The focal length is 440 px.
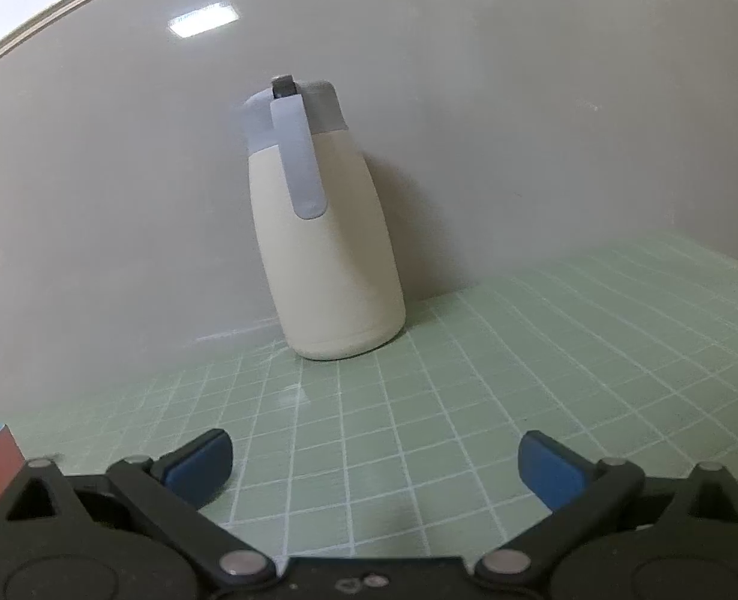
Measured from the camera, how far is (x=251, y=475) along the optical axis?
11.09 inches

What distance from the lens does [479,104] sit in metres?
0.501

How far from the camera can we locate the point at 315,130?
383 mm

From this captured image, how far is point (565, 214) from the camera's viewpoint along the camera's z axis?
54.2cm

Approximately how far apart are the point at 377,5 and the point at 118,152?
1.220 feet

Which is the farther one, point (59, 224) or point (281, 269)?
point (59, 224)

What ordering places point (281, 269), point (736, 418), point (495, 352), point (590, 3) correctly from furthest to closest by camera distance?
1. point (590, 3)
2. point (281, 269)
3. point (495, 352)
4. point (736, 418)

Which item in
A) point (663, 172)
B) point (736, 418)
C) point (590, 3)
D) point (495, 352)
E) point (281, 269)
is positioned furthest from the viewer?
point (663, 172)

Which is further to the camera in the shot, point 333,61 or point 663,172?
point 663,172

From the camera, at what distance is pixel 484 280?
1.829 ft

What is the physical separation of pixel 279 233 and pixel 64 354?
42.6cm

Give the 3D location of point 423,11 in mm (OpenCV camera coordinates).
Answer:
(66, -357, 467)

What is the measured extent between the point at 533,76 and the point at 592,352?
0.370m

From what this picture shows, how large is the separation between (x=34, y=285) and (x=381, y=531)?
1.998 ft

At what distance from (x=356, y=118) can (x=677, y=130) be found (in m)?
0.476

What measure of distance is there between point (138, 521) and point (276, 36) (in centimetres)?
54.2

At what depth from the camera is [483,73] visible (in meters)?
0.490

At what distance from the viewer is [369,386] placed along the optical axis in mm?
369

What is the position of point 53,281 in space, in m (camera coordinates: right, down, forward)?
(-0.453, -0.034, 0.525)

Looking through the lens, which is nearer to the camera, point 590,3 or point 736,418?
point 736,418

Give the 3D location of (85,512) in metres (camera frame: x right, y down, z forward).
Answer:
(-0.051, 0.037, 0.062)

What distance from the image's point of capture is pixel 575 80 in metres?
0.495

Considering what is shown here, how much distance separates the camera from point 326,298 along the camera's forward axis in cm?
41.1
